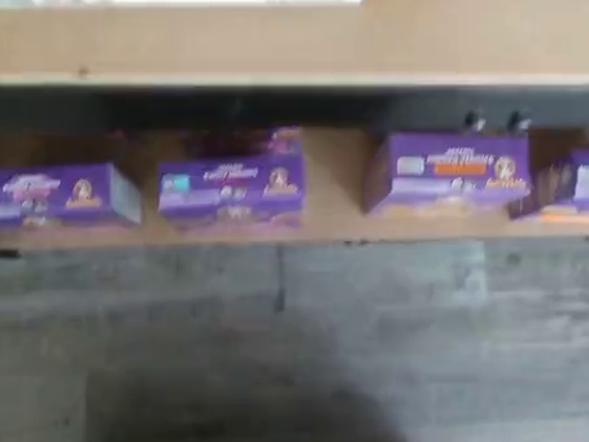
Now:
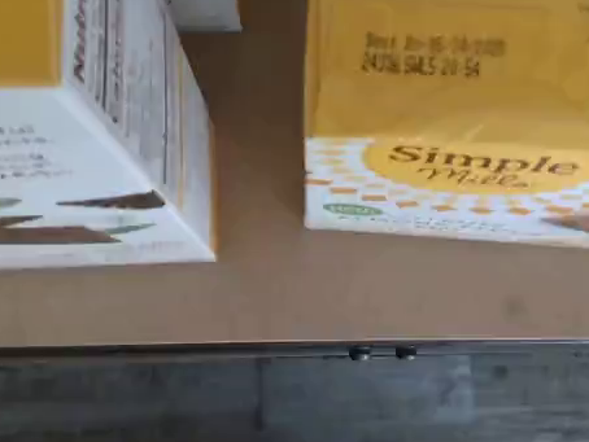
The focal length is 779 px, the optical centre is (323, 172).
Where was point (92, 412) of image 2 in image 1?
[116, 297]
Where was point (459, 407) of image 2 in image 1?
[475, 291]
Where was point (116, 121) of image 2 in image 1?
out of view
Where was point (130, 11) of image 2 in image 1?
out of view
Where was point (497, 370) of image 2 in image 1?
[511, 257]
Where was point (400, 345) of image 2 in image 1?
[531, 94]
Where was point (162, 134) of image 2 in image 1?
out of view
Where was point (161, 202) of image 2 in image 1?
out of view
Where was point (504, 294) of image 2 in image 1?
out of view
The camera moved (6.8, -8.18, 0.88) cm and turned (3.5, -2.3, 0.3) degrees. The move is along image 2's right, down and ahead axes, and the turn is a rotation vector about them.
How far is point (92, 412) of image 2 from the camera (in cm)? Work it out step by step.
Match in image 1: (116, 297)
Lens distortion: small
Corrected for the turn = (116, 297) rotated by (-3.5, 2.3, -0.3) degrees = (148, 346)
Disparity in y = 346 − 412 = -66 px
Pixels from centre = 346 − 172 = 174 px
Depth = (focal length × move down − pixels from centre × move ahead) / disparity = (779 × (-8.18) − 174 × 0.88) / (-66) = (-6372.22 − 153.12) / (-66) = -6525.34 / (-66) = 98.9 cm
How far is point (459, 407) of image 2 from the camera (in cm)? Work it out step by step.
Match in image 1: (475, 291)
Lens distortion: small
Corrected for the turn = (475, 291) rotated by (-3.5, 2.3, -0.3) degrees = (510, 341)
Disparity in y = 341 − 407 = -66 px
Pixels from centre = 341 − 172 = 169 px
Depth = (focal length × move down − pixels from centre × move ahead) / disparity = (779 × (-8.18) − 169 × 0.88) / (-66) = (-6372.22 − 148.72) / (-66) = -6520.94 / (-66) = 98.8 cm
